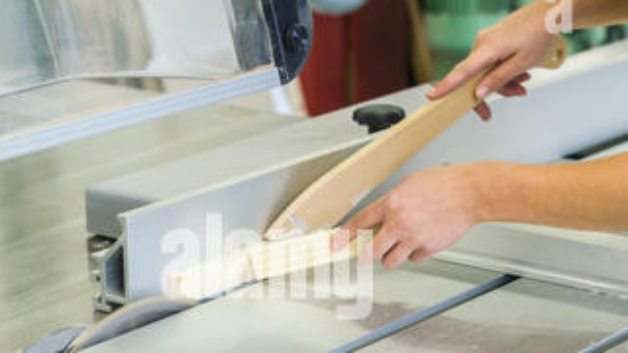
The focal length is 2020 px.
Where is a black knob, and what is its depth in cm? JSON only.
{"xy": [379, 116], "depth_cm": 223.6}
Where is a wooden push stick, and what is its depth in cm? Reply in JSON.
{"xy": [383, 157], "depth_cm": 213.3}
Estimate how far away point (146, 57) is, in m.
1.980
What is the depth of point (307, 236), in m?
2.056
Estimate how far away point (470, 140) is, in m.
2.267
